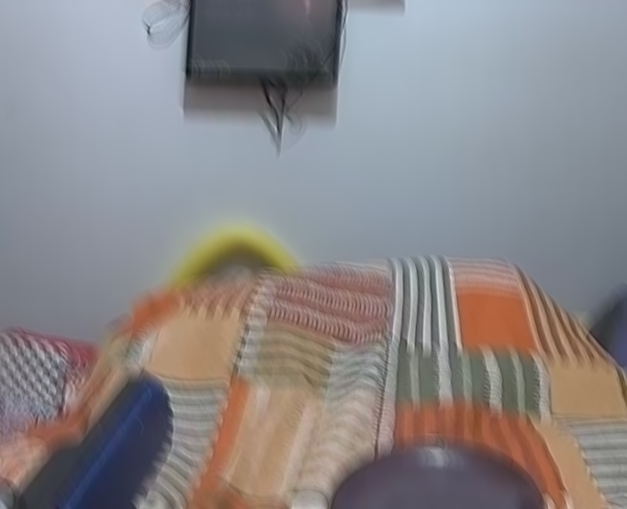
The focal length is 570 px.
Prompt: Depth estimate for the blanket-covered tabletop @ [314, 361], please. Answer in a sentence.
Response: The scene depth at the blanket-covered tabletop @ [314, 361] is 0.72 m.

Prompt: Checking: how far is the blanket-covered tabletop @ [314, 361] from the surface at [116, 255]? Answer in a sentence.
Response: The straight-line distance between the blanket-covered tabletop @ [314, 361] and the surface at [116, 255] is 1.05 m.

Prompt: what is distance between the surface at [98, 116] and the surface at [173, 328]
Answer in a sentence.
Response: The Euclidean distance from the surface at [98, 116] to the surface at [173, 328] measures 0.95 m.

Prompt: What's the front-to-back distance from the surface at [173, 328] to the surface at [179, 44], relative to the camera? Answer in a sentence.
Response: The surface at [179, 44] is farther from the camera than the surface at [173, 328] by 0.68 m.

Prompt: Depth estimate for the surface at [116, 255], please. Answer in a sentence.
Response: The surface at [116, 255] appears at a camera distance of 1.58 m.

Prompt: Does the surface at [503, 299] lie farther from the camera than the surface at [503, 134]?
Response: No.

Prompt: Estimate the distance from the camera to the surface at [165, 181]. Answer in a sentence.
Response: From the lens, the surface at [165, 181] is about 1.54 m away.

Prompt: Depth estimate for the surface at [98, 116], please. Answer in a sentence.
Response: The estimated depth of the surface at [98, 116] from the camera is 1.47 m.

